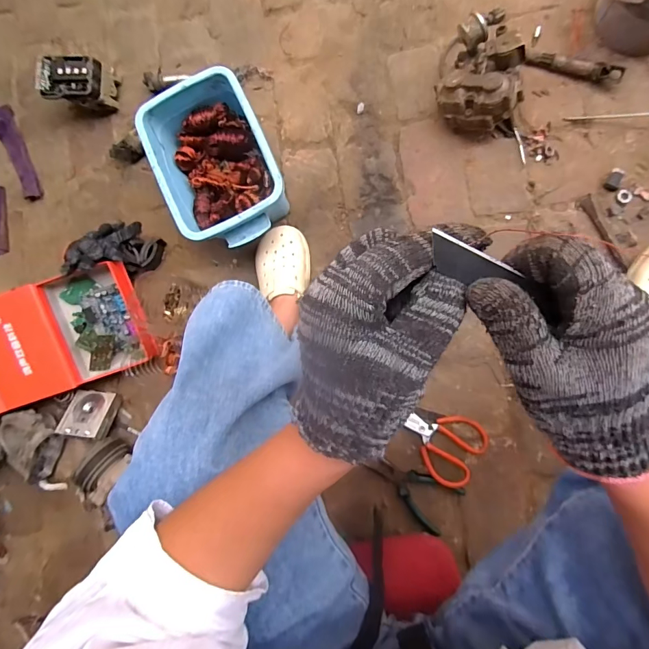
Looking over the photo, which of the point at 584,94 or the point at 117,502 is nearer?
the point at 117,502

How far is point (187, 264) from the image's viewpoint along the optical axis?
2.790 ft

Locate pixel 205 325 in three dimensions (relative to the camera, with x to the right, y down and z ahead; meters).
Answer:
(-0.136, -0.002, 0.468)

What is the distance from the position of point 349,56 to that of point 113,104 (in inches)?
19.76

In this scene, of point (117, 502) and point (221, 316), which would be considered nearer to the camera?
point (117, 502)

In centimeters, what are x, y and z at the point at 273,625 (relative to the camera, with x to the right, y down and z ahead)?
(-4.4, 25.8, 37.4)

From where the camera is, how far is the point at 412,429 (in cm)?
76.4

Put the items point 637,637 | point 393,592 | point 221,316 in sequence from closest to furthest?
point 637,637 → point 221,316 → point 393,592

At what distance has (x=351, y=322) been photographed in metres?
0.190

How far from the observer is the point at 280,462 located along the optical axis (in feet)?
0.789

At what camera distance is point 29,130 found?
0.882 meters

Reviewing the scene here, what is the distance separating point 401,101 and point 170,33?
1.708 feet

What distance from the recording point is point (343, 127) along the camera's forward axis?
0.782 m

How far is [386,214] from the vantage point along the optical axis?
76.5cm

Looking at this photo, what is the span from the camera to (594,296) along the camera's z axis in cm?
17.7

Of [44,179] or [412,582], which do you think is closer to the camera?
[412,582]

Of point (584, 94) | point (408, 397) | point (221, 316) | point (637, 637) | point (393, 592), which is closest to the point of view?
point (408, 397)

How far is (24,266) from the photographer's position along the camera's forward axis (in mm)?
892

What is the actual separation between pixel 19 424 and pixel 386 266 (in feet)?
3.027

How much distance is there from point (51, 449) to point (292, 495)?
2.693ft

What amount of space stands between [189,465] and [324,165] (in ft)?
2.105

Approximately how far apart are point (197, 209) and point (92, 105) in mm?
369

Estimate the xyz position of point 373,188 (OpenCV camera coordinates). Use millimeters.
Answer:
(98, -271, 768)
